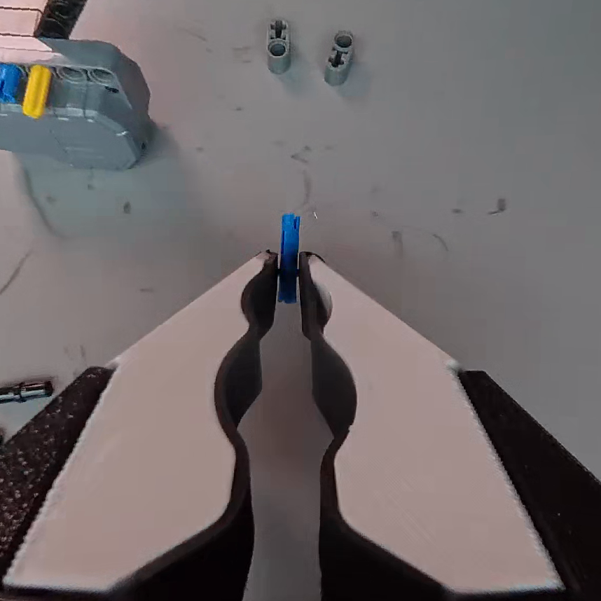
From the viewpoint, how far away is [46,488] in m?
0.074

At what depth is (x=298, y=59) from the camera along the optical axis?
0.191m

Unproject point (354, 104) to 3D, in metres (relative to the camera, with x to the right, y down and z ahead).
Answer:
(0.017, -0.063, 0.186)

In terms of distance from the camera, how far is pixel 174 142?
0.598 feet

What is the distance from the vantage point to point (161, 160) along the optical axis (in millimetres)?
181

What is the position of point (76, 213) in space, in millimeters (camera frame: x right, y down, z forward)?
(-70, -26, 176)

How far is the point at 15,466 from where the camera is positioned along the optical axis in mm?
77

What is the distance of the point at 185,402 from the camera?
0.089 metres

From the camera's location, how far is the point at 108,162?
173mm

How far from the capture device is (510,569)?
0.065m

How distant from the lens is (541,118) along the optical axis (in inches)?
7.28
